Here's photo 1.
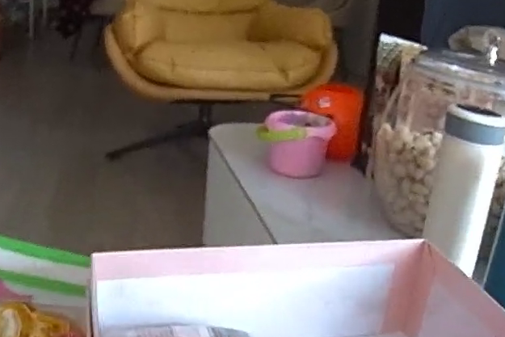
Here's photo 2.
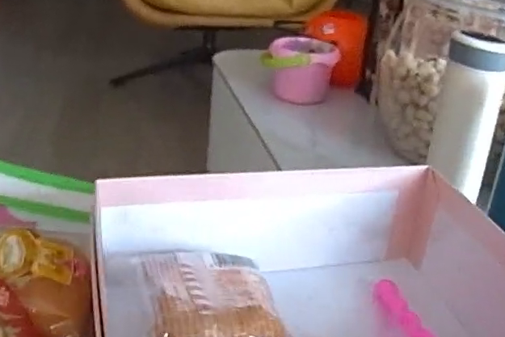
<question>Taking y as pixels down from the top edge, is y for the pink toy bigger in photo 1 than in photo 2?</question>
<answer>Yes</answer>
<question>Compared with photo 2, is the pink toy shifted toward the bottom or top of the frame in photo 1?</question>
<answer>Bottom</answer>
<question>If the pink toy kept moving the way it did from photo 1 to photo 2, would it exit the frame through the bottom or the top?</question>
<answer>The top</answer>
